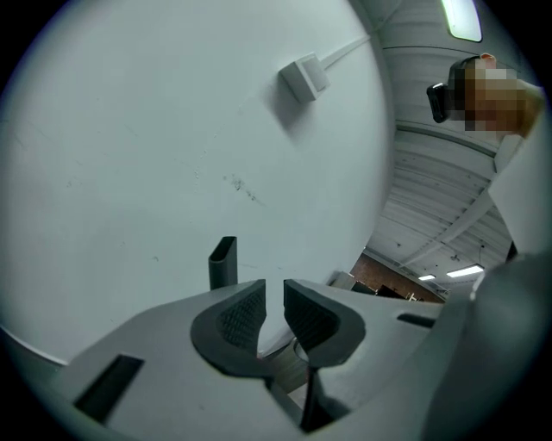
1. how far is it the surface at (275,302) to the surface at (293,253)
I need it in cm. Number only.
26.6
2. please estimate depth for the surface at (178,226)
I need it in cm. Number only.
18.5
3. What's the depth to the surface at (159,240)? I need it in cm. Number only.
17.0
4. Depth-wise, the surface at (275,302) or the surface at (293,253): which comes first?
surface at (293,253)
5. Of the surface at (179,244) and the surface at (201,152), is the latter farther from the camera? True or false?
false
6. How far away from the viewer does the surface at (363,276) sit? I need it in cm. Number only.
481.4
